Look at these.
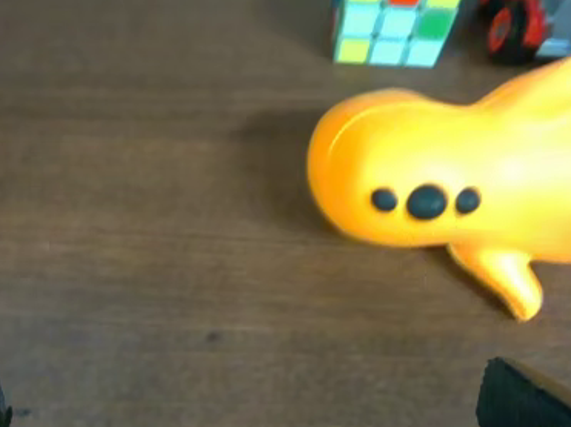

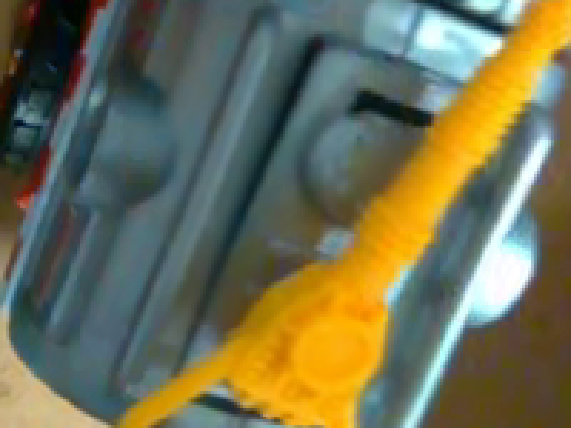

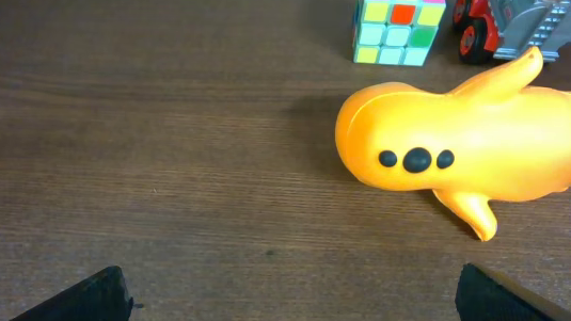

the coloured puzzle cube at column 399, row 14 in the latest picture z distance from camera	242 mm
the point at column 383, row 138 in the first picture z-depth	178 mm
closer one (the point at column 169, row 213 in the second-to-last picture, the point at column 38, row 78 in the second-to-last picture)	the point at column 169, row 213 in the second-to-last picture
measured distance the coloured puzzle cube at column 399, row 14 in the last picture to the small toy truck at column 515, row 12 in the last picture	75 mm
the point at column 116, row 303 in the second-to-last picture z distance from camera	93 mm
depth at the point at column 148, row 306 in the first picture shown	199 mm
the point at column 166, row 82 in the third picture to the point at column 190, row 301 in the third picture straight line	166 mm
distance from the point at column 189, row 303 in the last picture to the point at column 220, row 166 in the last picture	85 mm
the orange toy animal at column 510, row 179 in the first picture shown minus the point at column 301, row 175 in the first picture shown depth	-61 mm
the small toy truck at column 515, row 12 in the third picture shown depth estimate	225 mm
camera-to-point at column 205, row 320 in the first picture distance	198 mm
